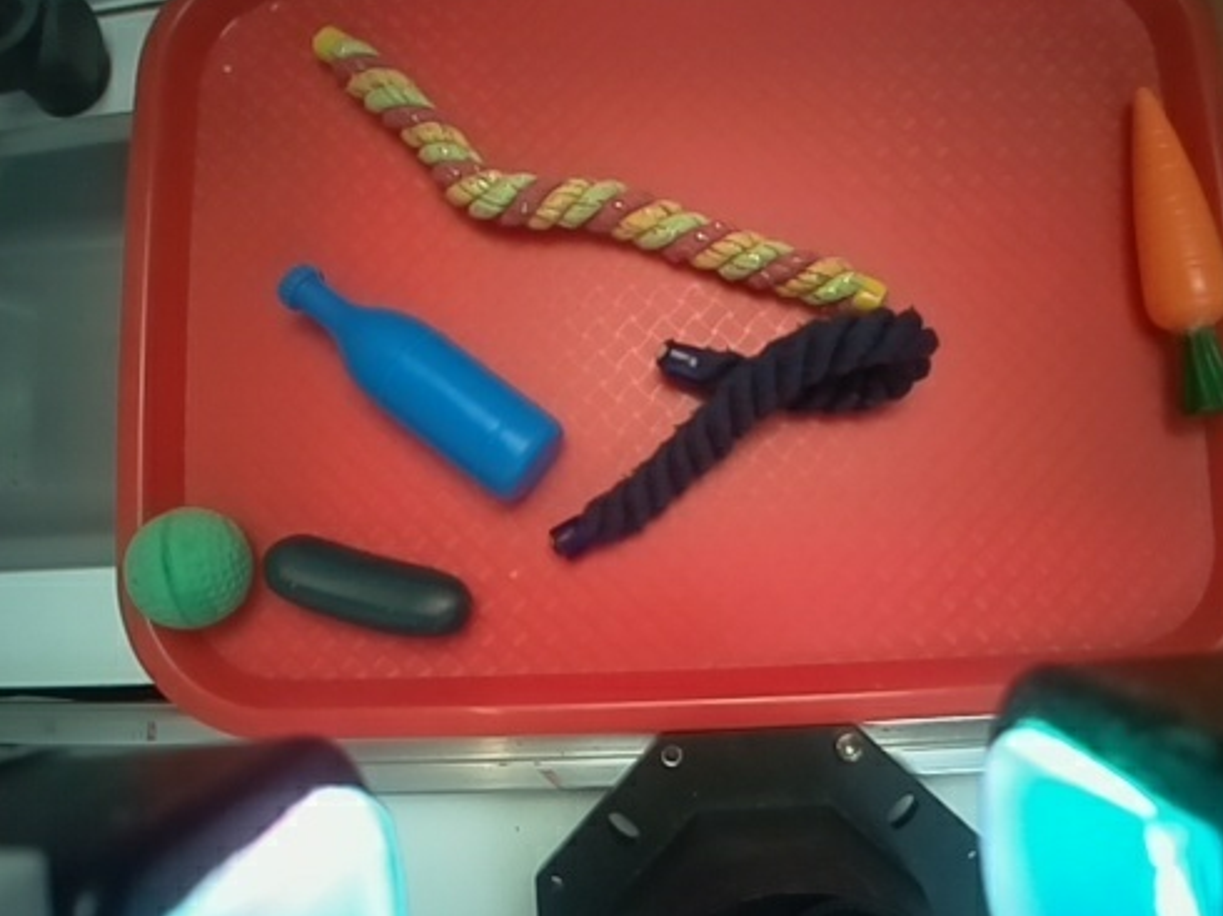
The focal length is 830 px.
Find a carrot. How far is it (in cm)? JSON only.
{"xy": [1181, 263], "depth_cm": 28.3}
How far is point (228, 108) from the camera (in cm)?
30.3
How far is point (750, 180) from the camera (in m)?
0.31
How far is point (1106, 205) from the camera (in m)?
0.31
